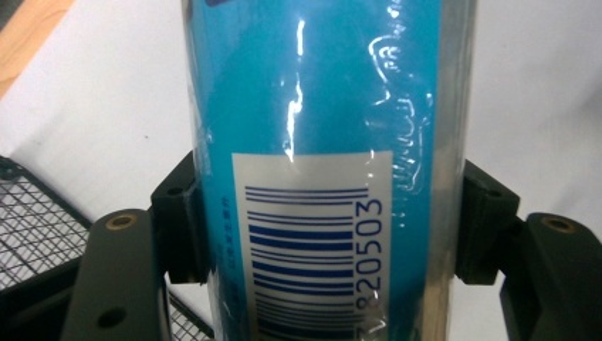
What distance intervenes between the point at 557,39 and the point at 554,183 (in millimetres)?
119

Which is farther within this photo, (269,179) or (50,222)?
(50,222)

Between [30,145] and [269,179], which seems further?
[30,145]

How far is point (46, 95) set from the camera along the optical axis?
0.873ft

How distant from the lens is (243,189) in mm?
64

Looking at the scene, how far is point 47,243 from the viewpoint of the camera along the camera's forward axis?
0.858ft

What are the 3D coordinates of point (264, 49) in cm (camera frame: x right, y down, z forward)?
(-0.7, -2.2, 5.6)

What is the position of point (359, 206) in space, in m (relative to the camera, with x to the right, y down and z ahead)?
(0.012, 0.007, 0.061)

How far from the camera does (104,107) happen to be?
264 mm

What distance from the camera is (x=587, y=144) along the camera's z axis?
248 mm

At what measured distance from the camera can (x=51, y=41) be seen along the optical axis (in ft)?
0.876

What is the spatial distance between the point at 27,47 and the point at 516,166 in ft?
1.413

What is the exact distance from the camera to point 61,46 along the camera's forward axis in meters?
0.266

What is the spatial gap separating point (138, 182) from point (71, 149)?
0.065 meters

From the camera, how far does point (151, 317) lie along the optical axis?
49mm

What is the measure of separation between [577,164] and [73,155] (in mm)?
422

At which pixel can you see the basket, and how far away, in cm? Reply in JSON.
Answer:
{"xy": [36, 228], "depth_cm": 26.3}

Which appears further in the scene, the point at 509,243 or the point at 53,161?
the point at 53,161

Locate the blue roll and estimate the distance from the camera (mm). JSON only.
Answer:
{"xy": [320, 142], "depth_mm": 58}
